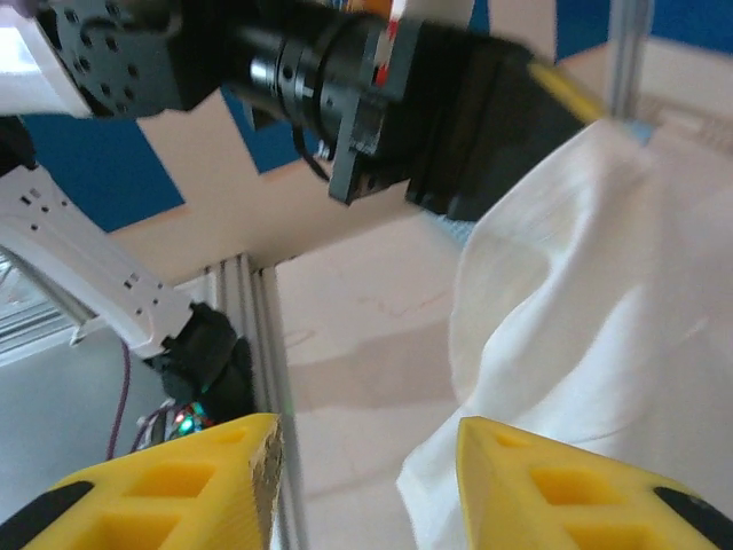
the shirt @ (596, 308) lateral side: right
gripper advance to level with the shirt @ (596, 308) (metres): 0.069
